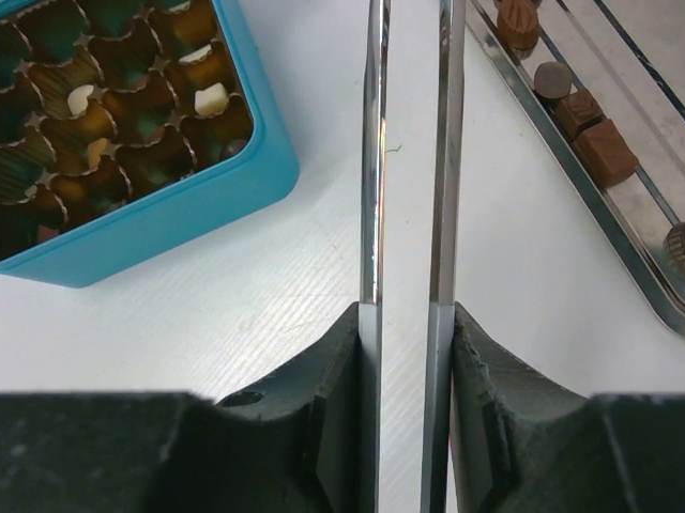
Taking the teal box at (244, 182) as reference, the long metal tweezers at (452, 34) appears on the right side in the photo.
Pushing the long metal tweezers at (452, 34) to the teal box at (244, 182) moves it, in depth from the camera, farther
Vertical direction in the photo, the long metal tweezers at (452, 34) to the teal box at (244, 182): down.
